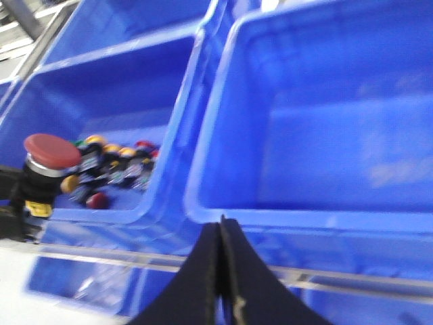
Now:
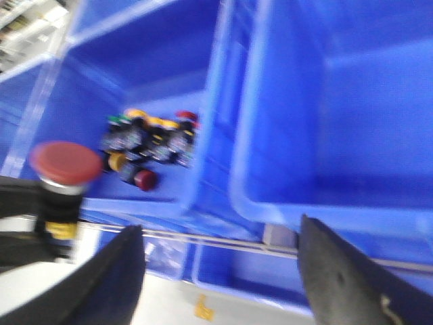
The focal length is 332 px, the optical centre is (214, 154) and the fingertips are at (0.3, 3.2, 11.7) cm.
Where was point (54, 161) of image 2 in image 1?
[42, 147]
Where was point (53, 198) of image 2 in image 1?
[35, 179]
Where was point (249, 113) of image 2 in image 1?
[206, 137]
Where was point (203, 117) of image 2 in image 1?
[163, 142]
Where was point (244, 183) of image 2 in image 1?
[197, 192]
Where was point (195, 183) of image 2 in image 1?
[152, 193]
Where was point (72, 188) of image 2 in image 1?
[54, 171]
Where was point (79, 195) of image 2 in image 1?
[59, 177]
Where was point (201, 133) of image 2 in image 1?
[162, 153]
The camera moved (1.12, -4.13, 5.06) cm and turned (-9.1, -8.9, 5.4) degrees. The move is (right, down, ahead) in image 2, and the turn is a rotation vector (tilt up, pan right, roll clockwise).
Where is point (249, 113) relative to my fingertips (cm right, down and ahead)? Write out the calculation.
Match in image 1: (206, 137)
Lens distortion: small
Corrected for the turn = (206, 137) rotated by (9.1, 8.9, -5.4) degrees = (254, 81)
Parallax in y = 81 - 113 = -32 px
Pixels from centre = 81 - 154 = -73 px
Depth = (focal length * move down - pixels from centre * move ahead) / parallax = (332 * (-4.13) - (-73) * 5.06) / (-32) = (-1371.16 - (-369.38)) / (-32) = -1001.78 / (-32) = 31.3 cm
Right of the camera = (x - centre x) * depth / focal length = (249 - 214) * 31.3 / 332 = 3.3 cm
Down from the camera = (y - centre y) * depth / focal length = (113 - 154) * 31.3 / 332 = -3.9 cm
From the fingertips = (right, down, depth) - fingertips = (3.3, -3.9, 31.3) - (0.3, 3.2, 11.7) = (3.0, -7.1, 19.6) cm
If I closed now, would that point be between the fingertips? no
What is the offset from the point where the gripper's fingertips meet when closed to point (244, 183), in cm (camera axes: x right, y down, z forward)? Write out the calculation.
Match in image 1: (197, 192)
Lens distortion: small
Corrected for the turn = (197, 192) rotated by (9.1, 8.9, -5.4) degrees = (250, 138)
Parallax in y = 138 - 183 = -45 px
Pixels from centre = 138 - 154 = -16 px
Depth = (focal length * move down - pixels from centre * move ahead) / parallax = (332 * (-4.13) - (-16) * 5.06) / (-45) = (-1371.16 - (-80.96)) / (-45) = -1290.2 / (-45) = 28.7 cm
Right of the camera = (x - centre x) * depth / focal length = (244 - 214) * 28.7 / 332 = 2.6 cm
Down from the camera = (y - centre y) * depth / focal length = (183 - 154) * 28.7 / 332 = 2.5 cm
From the fingertips = (right, down, depth) - fingertips = (2.6, 2.5, 28.7) - (0.3, 3.2, 11.7) = (2.3, -0.7, 17.0) cm
If I closed now, would that point be between the fingertips? no
